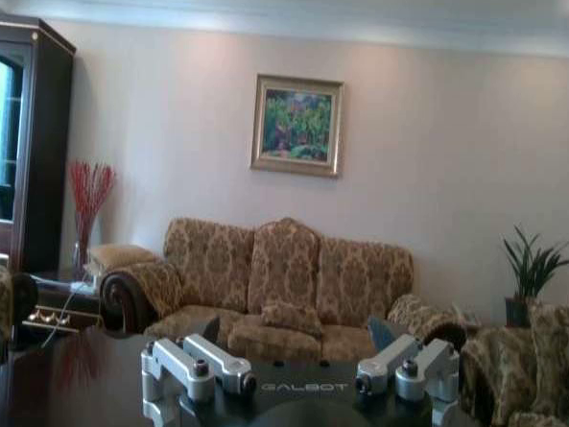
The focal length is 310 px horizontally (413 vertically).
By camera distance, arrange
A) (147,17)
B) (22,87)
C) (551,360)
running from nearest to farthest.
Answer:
1. (551,360)
2. (22,87)
3. (147,17)

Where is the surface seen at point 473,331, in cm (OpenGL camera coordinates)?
(141.1, -66.2, -233.1)

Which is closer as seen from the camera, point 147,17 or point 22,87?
point 22,87

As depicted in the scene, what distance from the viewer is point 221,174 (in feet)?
9.461

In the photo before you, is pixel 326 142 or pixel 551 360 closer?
pixel 551 360

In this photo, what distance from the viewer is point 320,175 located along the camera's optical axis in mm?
2845

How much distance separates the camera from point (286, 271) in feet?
8.205

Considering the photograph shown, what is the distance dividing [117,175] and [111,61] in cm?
81.9

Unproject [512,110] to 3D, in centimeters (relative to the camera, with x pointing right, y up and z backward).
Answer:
(202.9, 68.4, -281.3)

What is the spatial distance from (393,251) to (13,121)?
325.0cm

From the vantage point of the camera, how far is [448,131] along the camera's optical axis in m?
2.821

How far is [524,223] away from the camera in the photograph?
2.765 metres

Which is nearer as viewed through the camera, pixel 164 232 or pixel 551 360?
pixel 551 360

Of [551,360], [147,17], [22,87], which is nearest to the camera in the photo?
[551,360]

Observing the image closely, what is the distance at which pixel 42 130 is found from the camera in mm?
2622

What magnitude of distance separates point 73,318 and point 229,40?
2154 mm

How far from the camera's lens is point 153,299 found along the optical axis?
6.657ft

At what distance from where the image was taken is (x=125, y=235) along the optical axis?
288.6 cm

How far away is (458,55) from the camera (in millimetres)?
2849

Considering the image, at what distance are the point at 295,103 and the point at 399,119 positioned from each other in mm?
950

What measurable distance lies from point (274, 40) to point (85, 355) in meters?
2.450

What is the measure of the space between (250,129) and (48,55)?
5.887 ft

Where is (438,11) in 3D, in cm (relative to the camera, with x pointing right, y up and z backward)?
(136.1, 133.3, -279.4)
